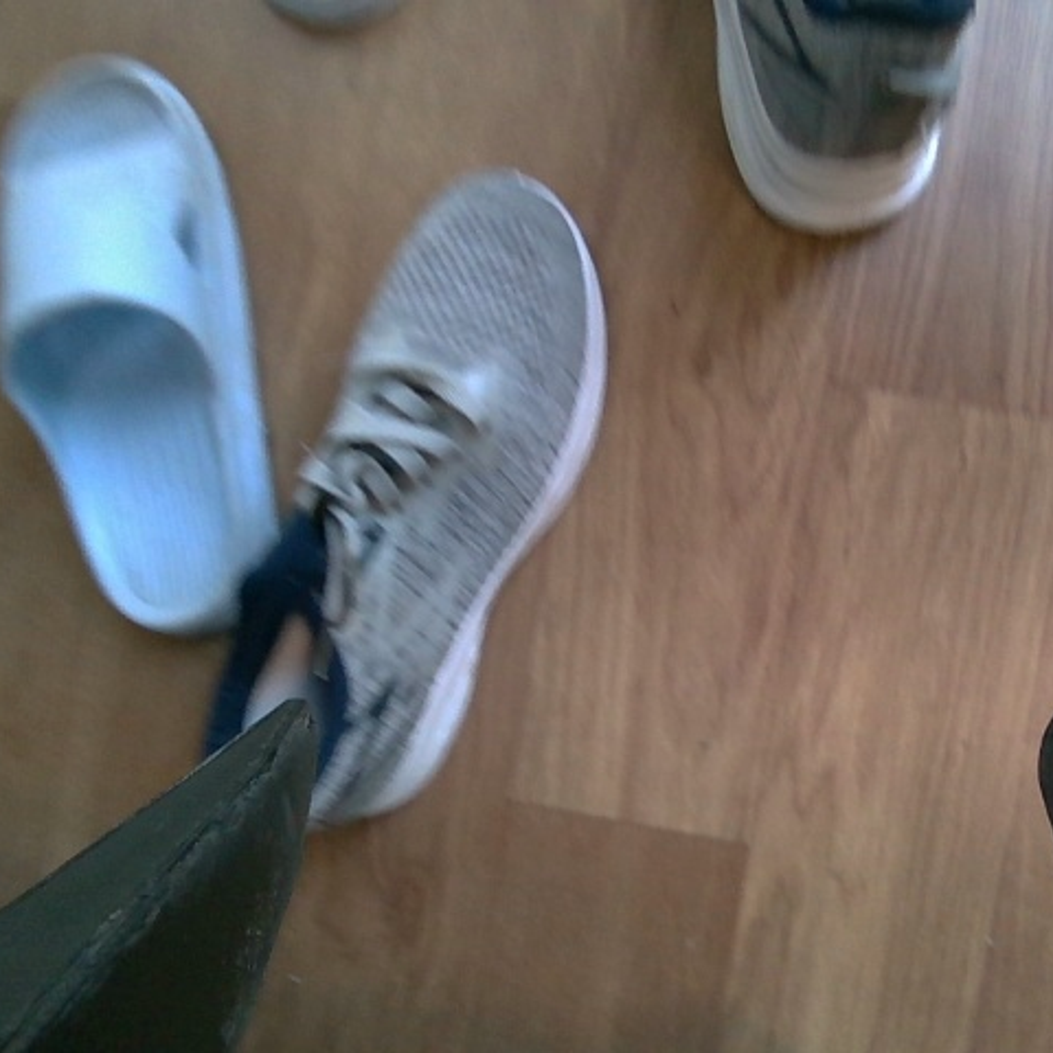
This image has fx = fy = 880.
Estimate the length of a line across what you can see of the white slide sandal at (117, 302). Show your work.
True size ≈ 25.2 cm
Edge pixels: (86, 58), (160, 630)
Size in pixels = √((160 - 86)² + (630 - 58)²) = 577 px
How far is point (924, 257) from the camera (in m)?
0.363
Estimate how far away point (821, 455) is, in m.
0.369
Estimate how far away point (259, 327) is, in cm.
37.7
